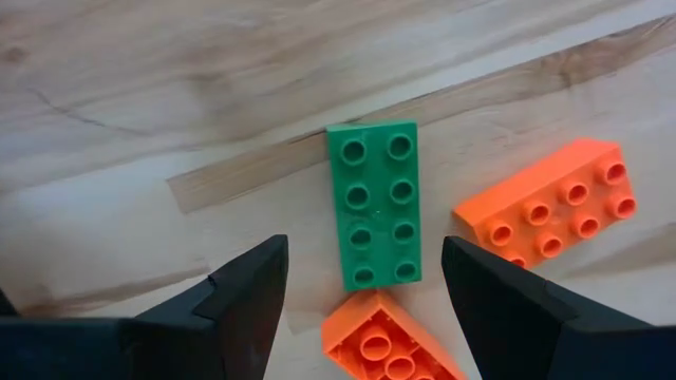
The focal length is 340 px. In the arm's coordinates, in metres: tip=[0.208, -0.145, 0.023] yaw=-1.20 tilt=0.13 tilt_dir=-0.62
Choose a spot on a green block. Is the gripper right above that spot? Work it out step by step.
Green block: at (377, 203)
Going straight down, the gripper lands at: (360, 226)
Gap right in the image ≈ 0.007 m
Gap up in the image ≈ 0.009 m
Image right, in the arm's axes = (cos(yaw), sin(yaw)) = (cos(-1.20), sin(-1.20)) = (0.362, -0.932)
Image up, in the arm's axes = (-sin(yaw), cos(yaw)) = (0.932, 0.362)
Move = gap right * image right + gap up * image up = 0.007 * (0.362, -0.932) + 0.009 * (0.932, 0.362) = (0.011, -0.003) m
New position = tip + move = (0.208, -0.145) + (0.011, -0.003) = (0.219, -0.148) m
Distance to move = sqrt(0.011^2 + (-0.003)^2) = 0.011 m
Lined up (within 0.02 m)? 0.011 < 0.02, so yes
